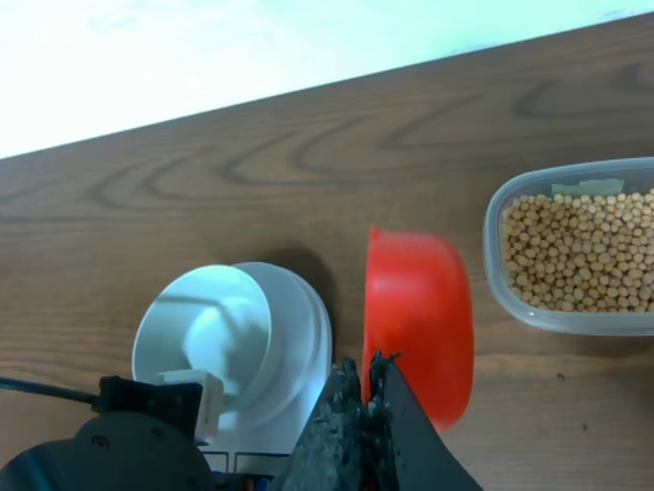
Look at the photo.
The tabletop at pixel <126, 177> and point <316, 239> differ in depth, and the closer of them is point <316, 239>.
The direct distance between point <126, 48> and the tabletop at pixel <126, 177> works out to 162 mm.
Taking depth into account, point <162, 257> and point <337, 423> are 471 mm apart.
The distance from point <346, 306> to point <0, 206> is 557 mm.
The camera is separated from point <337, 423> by 69 mm.
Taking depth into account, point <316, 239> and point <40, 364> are 335 mm apart.
